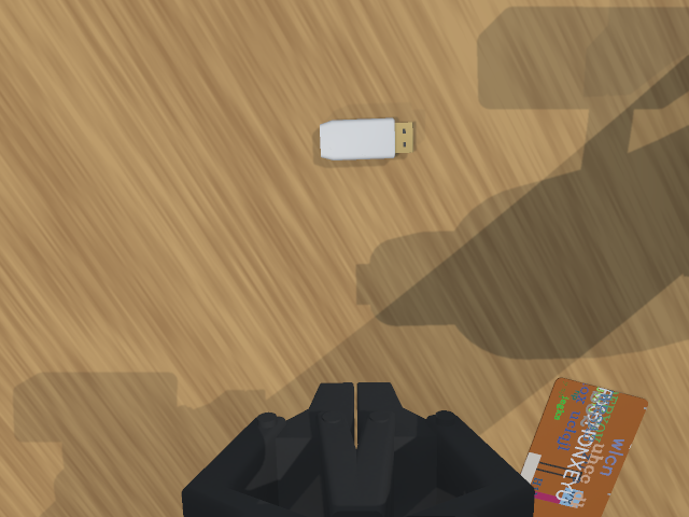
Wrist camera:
need distance the plug at x=365, y=139 to the card at x=580, y=448
~20.7cm
Is it the card at x=580, y=448 or the surface at x=279, y=60 that's closer to the camera?
the surface at x=279, y=60
Work out which of the plug at x=365, y=139 and the surface at x=633, y=381 is closer to the camera.
the plug at x=365, y=139
Please determine how far apart the surface at x=405, y=14 and the surface at x=633, y=381 are.
~22.6cm
Estimate the camera's range to the surface at x=18, y=178.
~24.6cm
camera to the surface at x=687, y=298 distance pls
~26.3cm
How far away does the surface at x=275, y=329 sit from the point where this was shot?
~26.2cm
